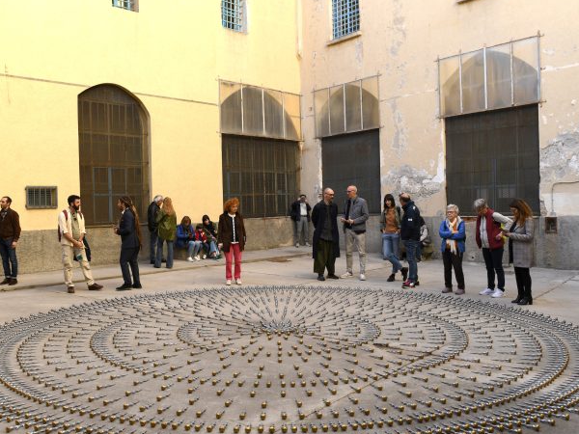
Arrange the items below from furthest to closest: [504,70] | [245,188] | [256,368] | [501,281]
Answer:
[245,188]
[504,70]
[501,281]
[256,368]

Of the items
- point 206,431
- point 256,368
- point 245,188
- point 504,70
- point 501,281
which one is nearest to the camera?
point 206,431

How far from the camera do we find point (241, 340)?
635 cm

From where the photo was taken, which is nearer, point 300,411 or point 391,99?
point 300,411

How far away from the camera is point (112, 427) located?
3938mm

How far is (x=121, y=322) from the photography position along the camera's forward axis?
7.38 m

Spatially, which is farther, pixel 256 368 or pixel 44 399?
pixel 256 368

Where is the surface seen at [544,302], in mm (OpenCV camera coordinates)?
(3754, 1260, 8804)

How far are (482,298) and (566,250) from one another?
4.72 metres

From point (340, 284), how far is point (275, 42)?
979cm

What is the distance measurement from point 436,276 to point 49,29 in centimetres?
990

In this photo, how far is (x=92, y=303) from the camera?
344 inches

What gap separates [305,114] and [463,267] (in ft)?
24.9

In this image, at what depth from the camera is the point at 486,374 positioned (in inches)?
202

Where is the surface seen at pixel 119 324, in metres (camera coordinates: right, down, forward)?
(-2.14, 1.35, 7.26)

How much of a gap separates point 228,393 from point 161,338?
208 centimetres

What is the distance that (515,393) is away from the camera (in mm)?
4601

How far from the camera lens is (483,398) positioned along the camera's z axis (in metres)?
4.52

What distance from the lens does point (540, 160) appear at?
516 inches

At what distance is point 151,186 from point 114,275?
128 inches

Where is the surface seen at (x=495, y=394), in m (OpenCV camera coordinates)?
(1.60, 1.38, 4.61)

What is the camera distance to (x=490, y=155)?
14021 millimetres

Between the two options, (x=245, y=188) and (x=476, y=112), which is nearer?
(x=476, y=112)
